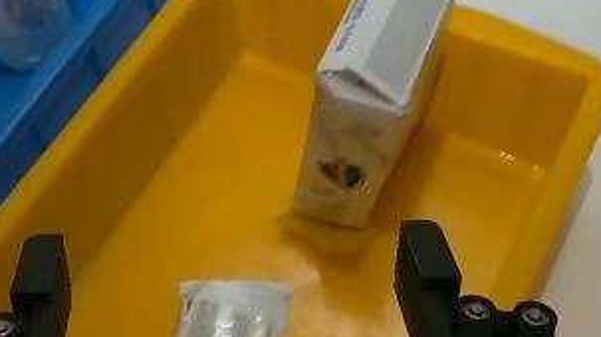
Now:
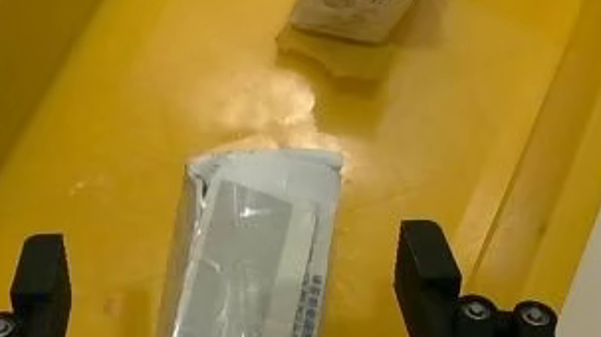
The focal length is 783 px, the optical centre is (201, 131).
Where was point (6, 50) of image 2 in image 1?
[66, 214]
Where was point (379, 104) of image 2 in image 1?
[362, 278]
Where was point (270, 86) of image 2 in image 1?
[273, 258]
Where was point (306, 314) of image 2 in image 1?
out of view
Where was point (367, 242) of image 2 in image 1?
out of view
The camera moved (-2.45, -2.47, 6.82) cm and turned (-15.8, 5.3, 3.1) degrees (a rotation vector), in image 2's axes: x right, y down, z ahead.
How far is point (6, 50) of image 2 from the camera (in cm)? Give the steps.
Same point in image 1: (66, 214)
Lens distortion: small
With the camera's turn undone = (66, 214) rotated by (15.8, -5.3, -3.1) degrees = (-13, 5)
Shift in y = 5 - 50 = -45 px
Pixels from centre = 5 - 131 = -126 px
Depth = (focal length * move down - pixels from centre * move ahead) / shift = (783 * (-2.47) - (-126) * 6.82) / (-45) = (-1934.01 - (-859.32)) / (-45) = -1074.69 / (-45) = 23.9 cm
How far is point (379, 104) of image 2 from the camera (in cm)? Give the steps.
Same point in image 1: (362, 278)
Lens distortion: small
With the camera's turn undone = (362, 278) rotated by (15.8, -5.3, -3.1) degrees = (288, 53)
Shift in x = 288 - 379 = -91 px
Pixels from centre = 288 - 201 = 87 px
Depth = (focal length * move right - pixels from centre * move ahead) / shift = (783 * (-2.45) - 87 * 6.82) / (-91) = (-1918.35 - 593.34) / (-91) = -2511.69 / (-91) = 27.6 cm
